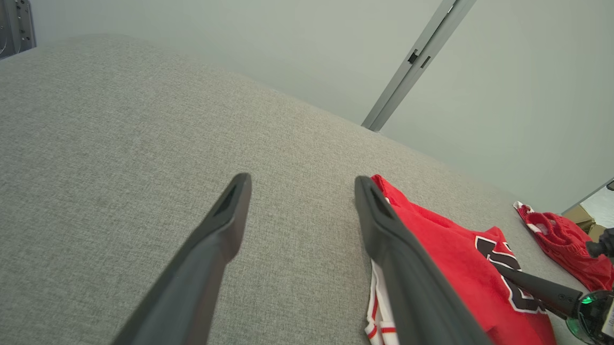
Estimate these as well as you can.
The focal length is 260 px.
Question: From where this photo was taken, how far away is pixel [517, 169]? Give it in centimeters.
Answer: Depth: 91.5 centimeters.

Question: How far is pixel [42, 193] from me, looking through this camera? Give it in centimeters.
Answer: Estimated at 16.2 centimeters.

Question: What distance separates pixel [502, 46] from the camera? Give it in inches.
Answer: Somewhere near 26.2 inches.

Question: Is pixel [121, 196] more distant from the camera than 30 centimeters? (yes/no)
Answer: No

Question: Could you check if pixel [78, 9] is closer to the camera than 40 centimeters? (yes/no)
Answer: No

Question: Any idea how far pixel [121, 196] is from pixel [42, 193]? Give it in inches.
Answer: Just about 1.9 inches.

